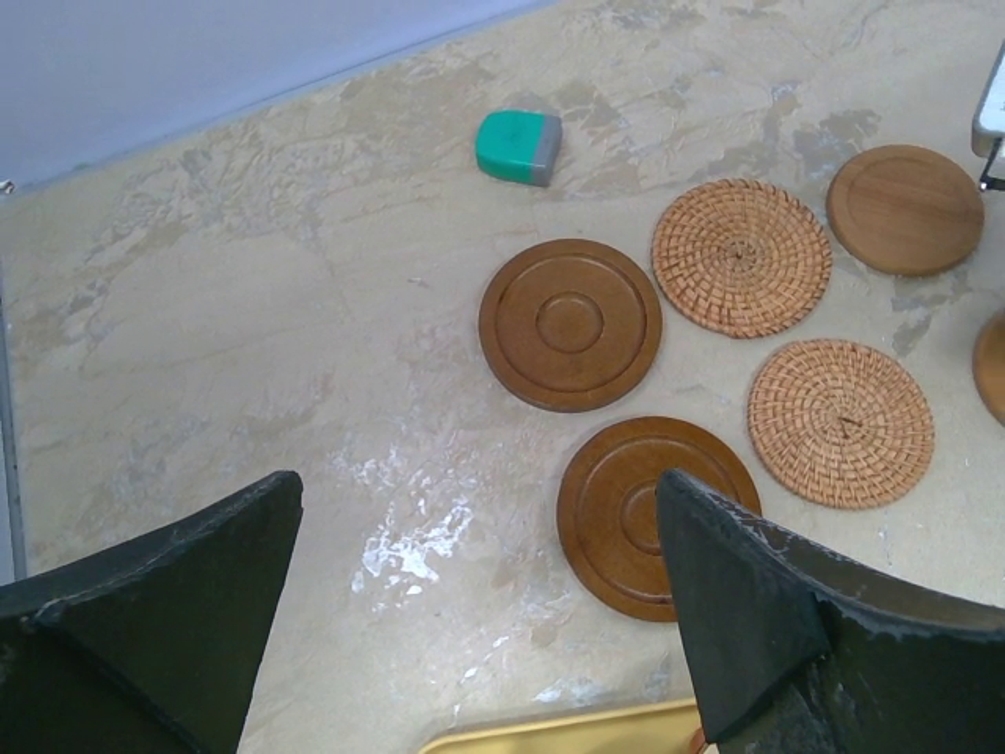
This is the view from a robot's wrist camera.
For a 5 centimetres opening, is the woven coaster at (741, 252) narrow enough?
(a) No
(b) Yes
(a)
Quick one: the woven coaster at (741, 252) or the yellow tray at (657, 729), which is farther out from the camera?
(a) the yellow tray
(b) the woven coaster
(b)
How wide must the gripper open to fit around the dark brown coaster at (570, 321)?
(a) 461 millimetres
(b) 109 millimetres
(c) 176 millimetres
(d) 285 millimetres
(b)
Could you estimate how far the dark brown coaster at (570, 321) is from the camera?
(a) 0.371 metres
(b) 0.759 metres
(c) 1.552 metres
(a)
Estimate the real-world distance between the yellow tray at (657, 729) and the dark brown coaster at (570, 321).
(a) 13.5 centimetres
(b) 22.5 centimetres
(b)
